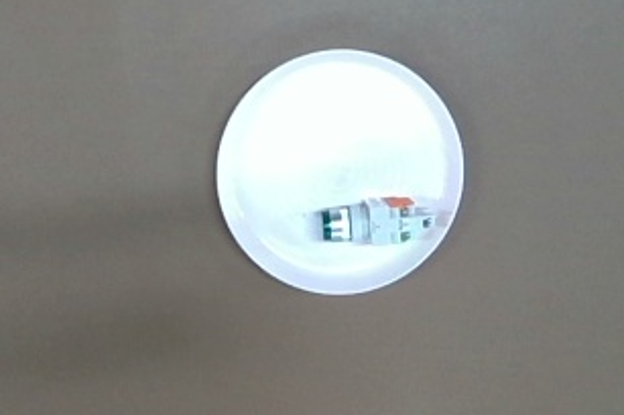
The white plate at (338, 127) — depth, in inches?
roughly 23.6 inches
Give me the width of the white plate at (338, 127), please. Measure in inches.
roughly 7.3 inches
